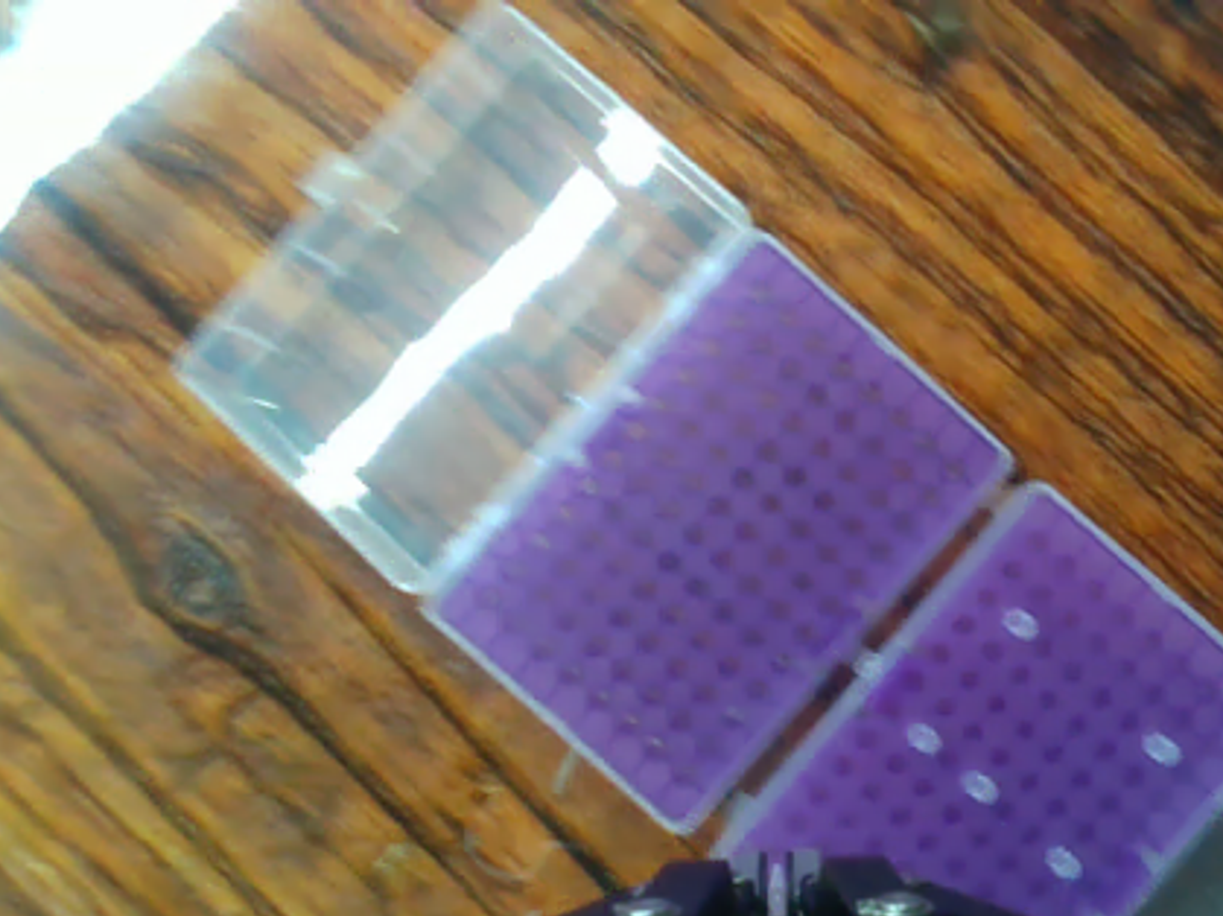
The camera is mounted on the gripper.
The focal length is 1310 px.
- Any idea how wide the lid seen at <515, 229> is? Give it in inches.
- 5.3 inches
- How long is the purple rack seen at <696, 564> from one end to the other? Give it in inches.
- 5.2 inches
- What does the purple rack seen at <696, 564> measure across? Give it in inches.
- 3.5 inches
- What's the depth to the purple rack seen at <696, 564>? Give it in inches.
- 13.5 inches
- Not the pixel distance, the real one: how far is the purple rack seen at <696, 564> from the lid seen at <515, 229>? Give it in inches.
- 4.1 inches
